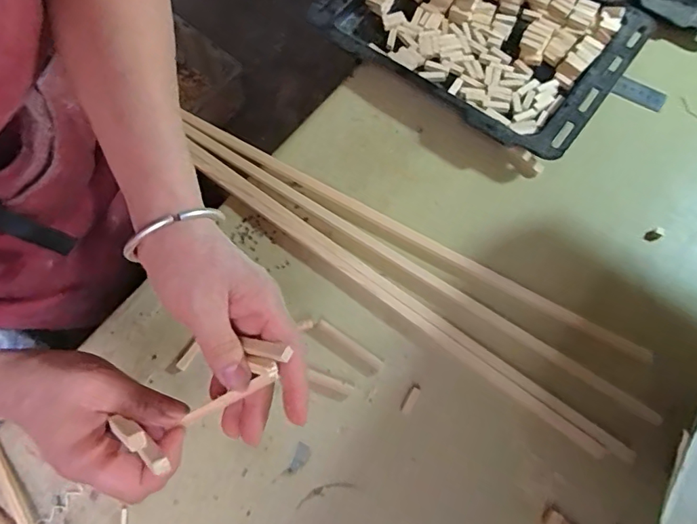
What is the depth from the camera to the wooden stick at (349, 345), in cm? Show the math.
Opposite edges: (314, 326), (378, 371)
True size across the line of sight ~ 7.8 cm
Size in pixels = sqrt((378 - 314)**2 + (371 - 326)**2) = 78 px
Focal length ~ 470 px
Depth = focal length * true size / size in pixels = 470 * 7.8 / 78 = 47.0 cm
